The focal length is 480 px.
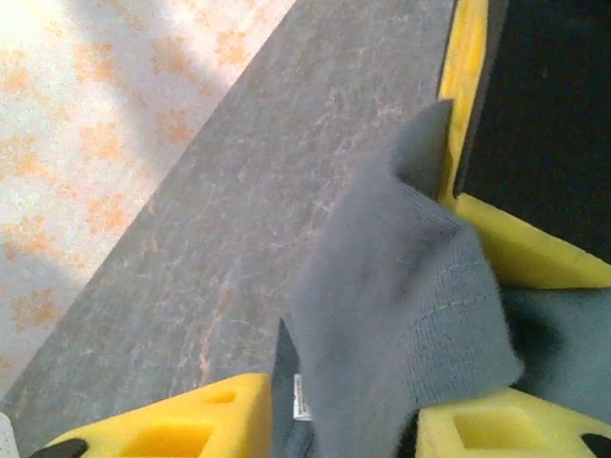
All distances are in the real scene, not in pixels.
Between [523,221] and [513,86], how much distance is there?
2.5 cm

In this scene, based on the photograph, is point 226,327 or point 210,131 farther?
point 210,131

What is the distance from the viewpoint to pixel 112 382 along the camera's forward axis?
20.04 inches

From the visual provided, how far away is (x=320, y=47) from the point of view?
2.007 feet

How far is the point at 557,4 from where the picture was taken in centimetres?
5.9

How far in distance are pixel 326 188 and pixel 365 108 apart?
0.328ft

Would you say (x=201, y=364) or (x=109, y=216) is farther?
(x=109, y=216)

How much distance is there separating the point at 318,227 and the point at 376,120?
12.6cm

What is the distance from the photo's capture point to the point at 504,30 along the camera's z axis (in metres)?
0.06

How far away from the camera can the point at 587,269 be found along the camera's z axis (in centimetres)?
8.4

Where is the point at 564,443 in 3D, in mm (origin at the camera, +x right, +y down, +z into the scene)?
(33, 27, 61)

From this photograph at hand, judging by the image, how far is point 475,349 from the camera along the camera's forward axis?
0.08 m

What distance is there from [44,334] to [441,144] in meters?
0.66

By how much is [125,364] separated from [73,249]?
191mm

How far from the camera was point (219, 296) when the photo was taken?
0.48 meters

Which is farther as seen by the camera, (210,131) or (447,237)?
(210,131)

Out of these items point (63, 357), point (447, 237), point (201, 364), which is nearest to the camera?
point (447, 237)

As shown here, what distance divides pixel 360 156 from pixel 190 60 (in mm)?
318

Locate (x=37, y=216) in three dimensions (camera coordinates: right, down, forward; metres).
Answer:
(-0.318, -0.015, 0.584)

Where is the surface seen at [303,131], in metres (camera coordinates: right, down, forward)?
(-0.002, -0.109, 0.539)

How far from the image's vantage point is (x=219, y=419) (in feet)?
0.24

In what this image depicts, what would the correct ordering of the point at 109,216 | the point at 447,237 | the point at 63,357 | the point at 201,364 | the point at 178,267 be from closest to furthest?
the point at 447,237
the point at 201,364
the point at 178,267
the point at 63,357
the point at 109,216

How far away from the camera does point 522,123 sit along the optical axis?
70 mm
